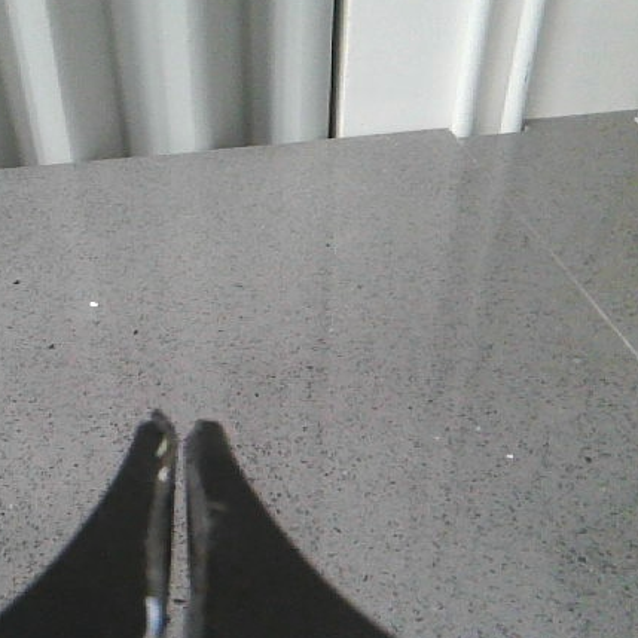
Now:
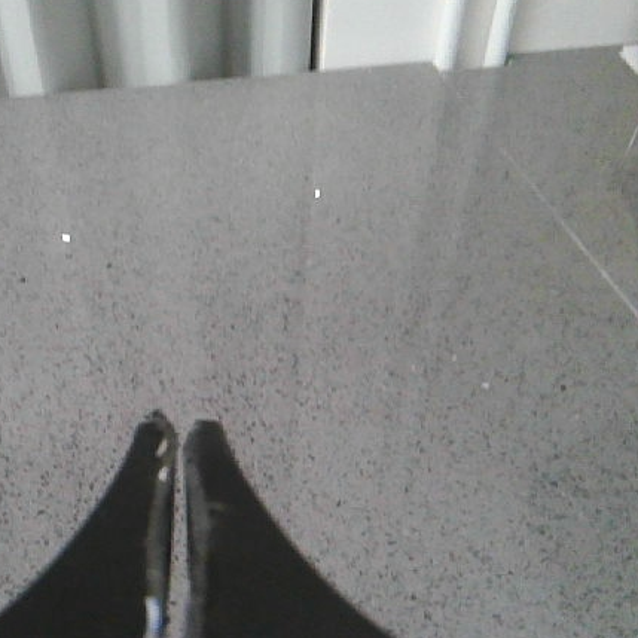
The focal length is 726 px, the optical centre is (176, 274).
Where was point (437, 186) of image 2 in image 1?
[457, 253]
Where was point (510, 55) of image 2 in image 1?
[526, 122]
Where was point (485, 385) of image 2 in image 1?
[510, 457]
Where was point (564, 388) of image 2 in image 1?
[589, 460]
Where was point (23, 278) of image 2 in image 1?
[52, 345]
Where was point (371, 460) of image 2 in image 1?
[397, 533]
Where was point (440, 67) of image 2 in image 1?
[457, 134]
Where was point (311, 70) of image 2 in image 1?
[330, 138]
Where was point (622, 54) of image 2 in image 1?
[637, 120]
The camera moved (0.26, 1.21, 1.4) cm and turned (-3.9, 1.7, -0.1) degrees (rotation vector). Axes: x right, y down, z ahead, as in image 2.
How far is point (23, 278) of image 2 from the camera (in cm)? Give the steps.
Same point in image 1: (52, 345)
Lens distortion: small
Corrected for the turn = (52, 345) rotated by (3.9, -1.7, 0.1) degrees = (30, 295)
Disparity in y = 295 - 278 = 17 px
Pixels from centre = 295 - 274 = 21 px
Depth = (focal length * move down - pixels from centre * move ahead) / disparity = (726 * 1.21 - 21 * 1.4) / 17 = (878.46 - 29.4) / 17 = 849.06 / 17 = 49.9 cm
